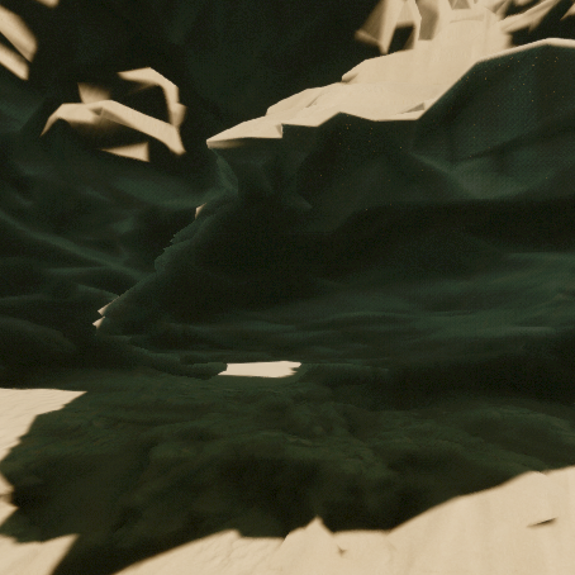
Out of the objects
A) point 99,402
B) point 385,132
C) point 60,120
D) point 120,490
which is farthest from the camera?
point 99,402

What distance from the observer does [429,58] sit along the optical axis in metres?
8.81

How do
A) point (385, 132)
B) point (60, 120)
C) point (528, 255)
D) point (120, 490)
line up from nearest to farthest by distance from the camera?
1. point (385, 132)
2. point (528, 255)
3. point (120, 490)
4. point (60, 120)

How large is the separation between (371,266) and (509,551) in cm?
439

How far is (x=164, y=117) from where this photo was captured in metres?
9.79

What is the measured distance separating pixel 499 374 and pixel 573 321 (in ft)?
11.4

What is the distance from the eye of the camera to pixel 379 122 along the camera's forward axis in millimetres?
3922

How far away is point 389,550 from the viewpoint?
5871 mm

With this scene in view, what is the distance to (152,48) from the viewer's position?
9.55m

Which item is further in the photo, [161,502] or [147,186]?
[147,186]

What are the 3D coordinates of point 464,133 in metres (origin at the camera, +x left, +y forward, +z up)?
(-1.71, 3.73, 1.49)

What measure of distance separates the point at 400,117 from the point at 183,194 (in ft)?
29.2

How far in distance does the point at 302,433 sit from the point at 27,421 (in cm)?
659

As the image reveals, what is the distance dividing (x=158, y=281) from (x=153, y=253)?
24.4 feet

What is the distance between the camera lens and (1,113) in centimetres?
1087

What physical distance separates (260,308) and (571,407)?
974cm

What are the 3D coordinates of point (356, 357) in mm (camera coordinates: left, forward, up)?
(-2043, 11603, -2026)

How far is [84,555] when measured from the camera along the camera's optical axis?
6.22 metres

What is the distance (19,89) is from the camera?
1007cm

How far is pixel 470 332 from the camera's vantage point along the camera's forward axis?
1072 centimetres

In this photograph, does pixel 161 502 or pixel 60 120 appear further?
pixel 60 120

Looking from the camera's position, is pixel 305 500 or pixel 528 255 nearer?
pixel 528 255

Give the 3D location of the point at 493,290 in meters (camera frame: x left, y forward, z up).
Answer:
(-3.81, 7.11, -0.06)
